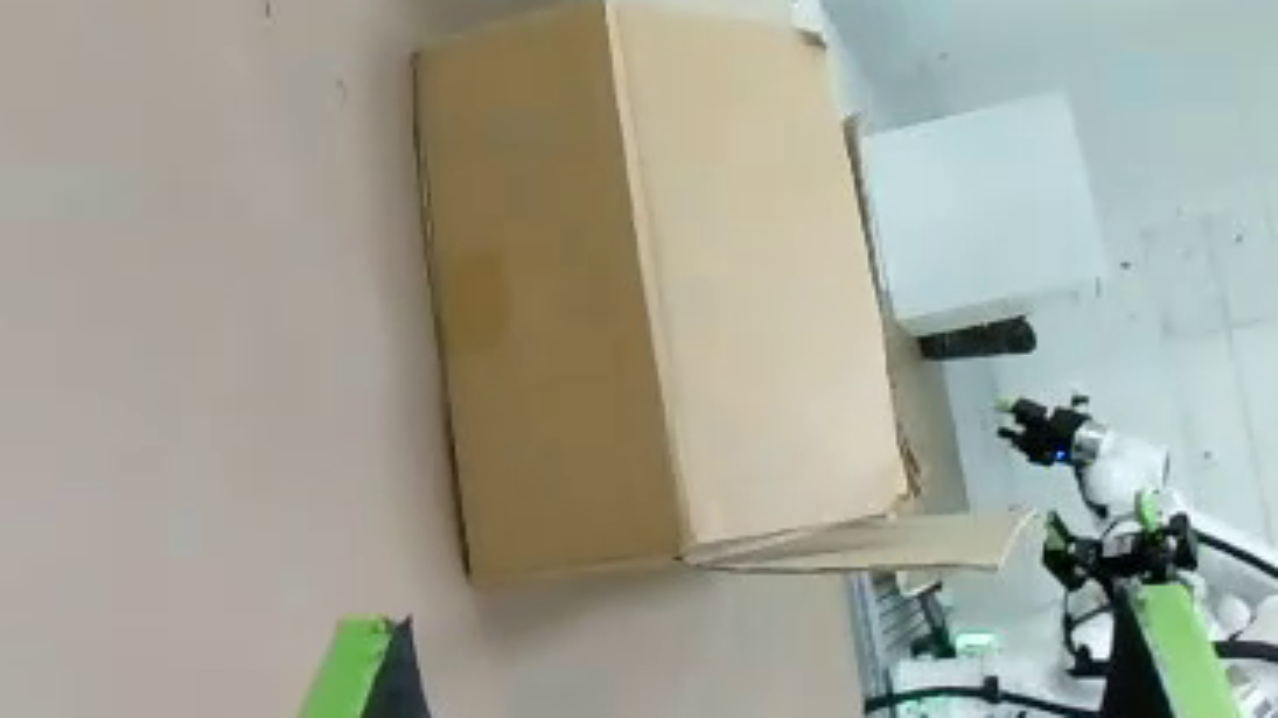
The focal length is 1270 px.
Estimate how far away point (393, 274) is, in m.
0.530
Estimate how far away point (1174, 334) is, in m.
3.436
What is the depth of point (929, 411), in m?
2.604
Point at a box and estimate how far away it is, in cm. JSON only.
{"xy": [653, 288], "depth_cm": 51.9}
